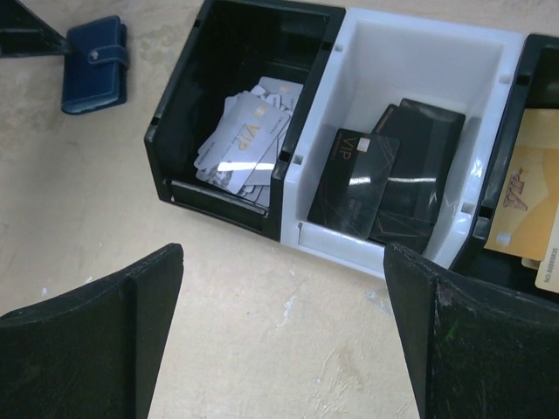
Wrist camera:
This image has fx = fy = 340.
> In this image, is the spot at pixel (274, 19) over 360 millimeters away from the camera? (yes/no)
no
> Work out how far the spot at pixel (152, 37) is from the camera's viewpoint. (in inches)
15.3 inches
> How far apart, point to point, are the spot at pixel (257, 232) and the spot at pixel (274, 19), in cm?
17.5 centimeters
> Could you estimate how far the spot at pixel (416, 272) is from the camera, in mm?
114 millimeters
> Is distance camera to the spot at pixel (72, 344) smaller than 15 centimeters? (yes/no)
yes
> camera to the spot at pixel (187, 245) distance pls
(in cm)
32.8 centimeters
